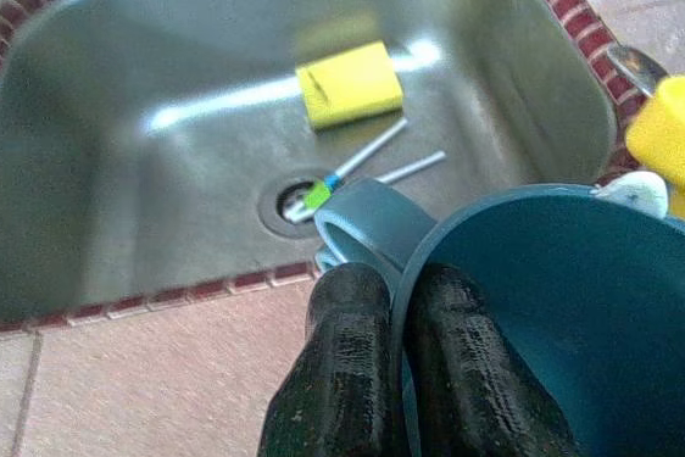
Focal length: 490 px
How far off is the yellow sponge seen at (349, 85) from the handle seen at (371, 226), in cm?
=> ~41.9 centimeters.
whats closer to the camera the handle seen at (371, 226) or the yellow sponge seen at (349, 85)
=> The handle.
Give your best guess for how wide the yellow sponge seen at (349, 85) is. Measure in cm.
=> ~9.5 centimeters.
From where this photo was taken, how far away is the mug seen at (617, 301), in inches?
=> ~3.9 inches.
